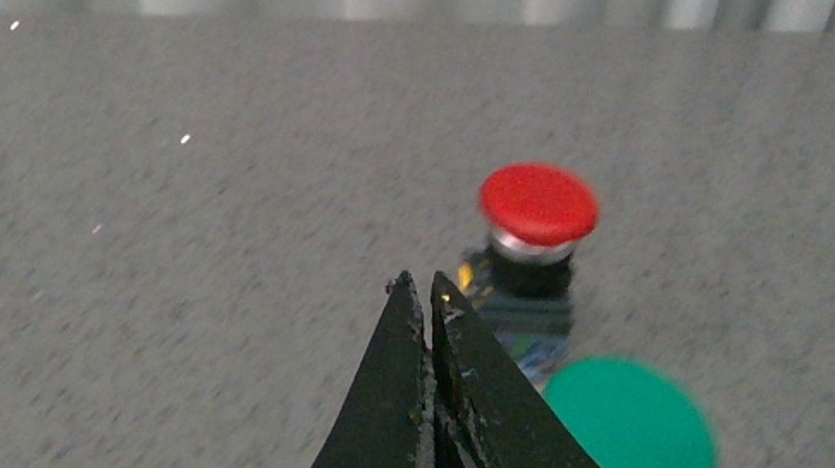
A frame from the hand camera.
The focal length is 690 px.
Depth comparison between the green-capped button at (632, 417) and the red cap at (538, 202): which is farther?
red cap

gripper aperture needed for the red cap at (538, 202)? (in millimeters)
36

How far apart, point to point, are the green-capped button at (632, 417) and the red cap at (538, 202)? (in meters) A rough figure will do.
0.08

